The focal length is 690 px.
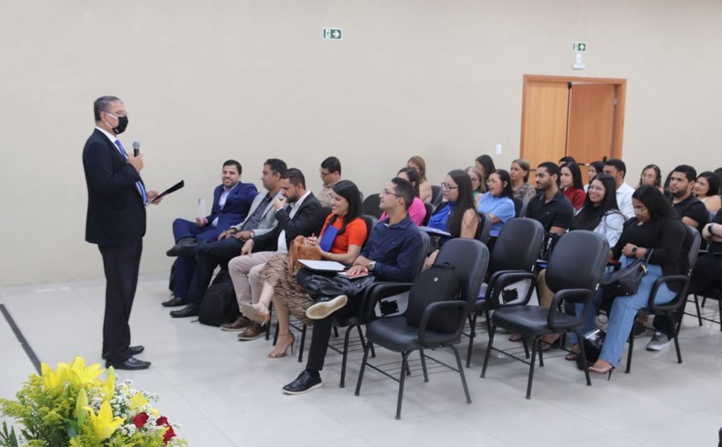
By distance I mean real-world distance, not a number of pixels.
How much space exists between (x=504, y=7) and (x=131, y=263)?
5.95 m

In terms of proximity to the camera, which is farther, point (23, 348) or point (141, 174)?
point (141, 174)

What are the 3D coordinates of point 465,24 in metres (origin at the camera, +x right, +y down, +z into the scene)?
(1.23, -2.35, 8.16)

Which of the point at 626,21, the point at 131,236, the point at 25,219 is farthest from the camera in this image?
the point at 626,21

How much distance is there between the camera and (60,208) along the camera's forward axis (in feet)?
21.1

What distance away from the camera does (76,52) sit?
20.7ft

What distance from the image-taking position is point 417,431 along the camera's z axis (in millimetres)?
3369

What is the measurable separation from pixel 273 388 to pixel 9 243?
3.64 metres

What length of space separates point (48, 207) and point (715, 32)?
896 centimetres

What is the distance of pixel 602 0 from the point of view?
8.94 m

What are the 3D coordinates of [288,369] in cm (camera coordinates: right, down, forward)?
(-45, 90, 427)

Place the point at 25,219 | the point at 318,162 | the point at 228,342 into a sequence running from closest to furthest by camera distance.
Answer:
the point at 228,342
the point at 25,219
the point at 318,162

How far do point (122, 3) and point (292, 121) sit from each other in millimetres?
1985

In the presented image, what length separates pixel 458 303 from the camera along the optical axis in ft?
11.7

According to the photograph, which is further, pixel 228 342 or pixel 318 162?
pixel 318 162

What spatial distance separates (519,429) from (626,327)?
118 centimetres

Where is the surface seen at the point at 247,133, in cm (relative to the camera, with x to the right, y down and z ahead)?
(-117, -92, 708)

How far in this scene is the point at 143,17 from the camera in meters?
6.51

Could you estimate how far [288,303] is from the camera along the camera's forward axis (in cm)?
432

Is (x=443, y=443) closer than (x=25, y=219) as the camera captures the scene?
Yes

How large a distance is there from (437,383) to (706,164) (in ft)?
25.4

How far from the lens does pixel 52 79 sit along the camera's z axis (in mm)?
6246

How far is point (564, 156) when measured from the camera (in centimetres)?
922
